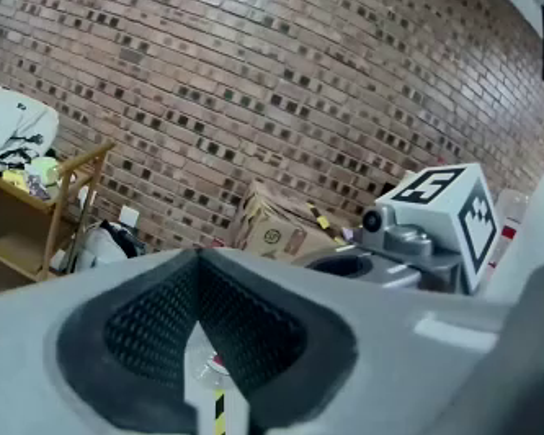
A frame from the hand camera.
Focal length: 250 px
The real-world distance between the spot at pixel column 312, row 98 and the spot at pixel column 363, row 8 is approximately 0.511 m.
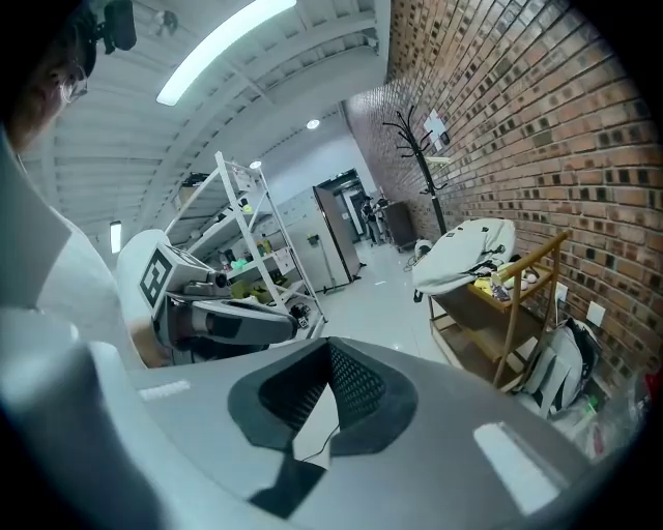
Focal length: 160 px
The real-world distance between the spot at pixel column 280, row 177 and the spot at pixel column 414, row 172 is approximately 5.952 m.
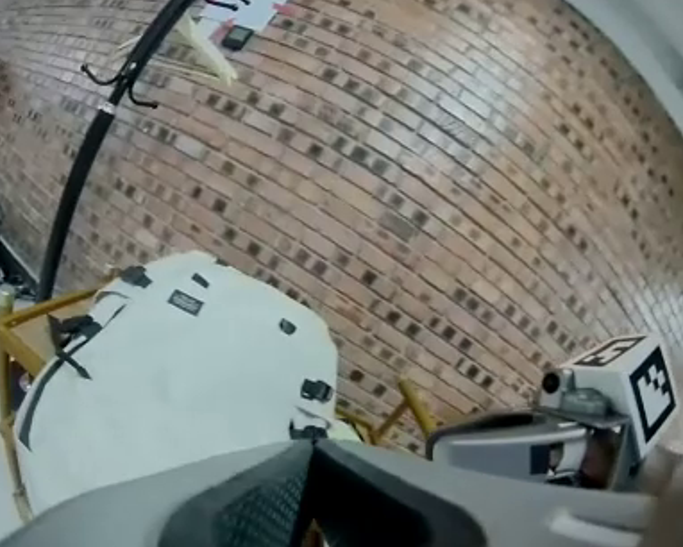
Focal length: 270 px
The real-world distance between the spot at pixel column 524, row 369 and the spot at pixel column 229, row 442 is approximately 1.046 m.
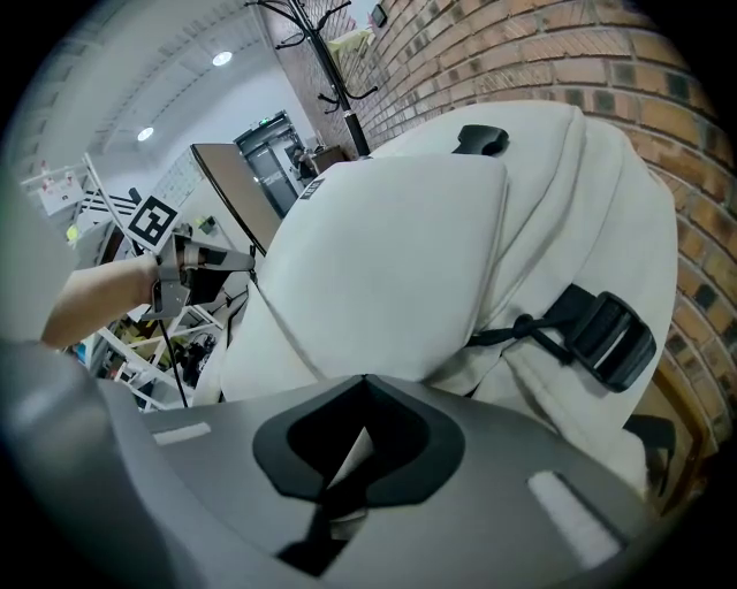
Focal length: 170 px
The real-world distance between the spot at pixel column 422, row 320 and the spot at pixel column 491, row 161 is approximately 0.108 m.
